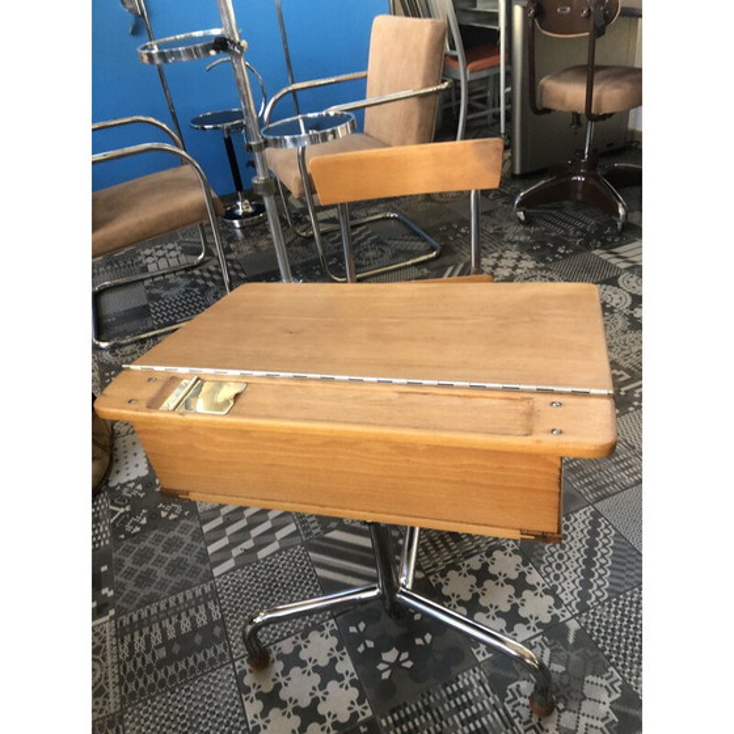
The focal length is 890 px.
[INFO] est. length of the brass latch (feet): 0.3
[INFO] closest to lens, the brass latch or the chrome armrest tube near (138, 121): brass latch
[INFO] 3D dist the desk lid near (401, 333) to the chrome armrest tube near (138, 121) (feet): 4.7
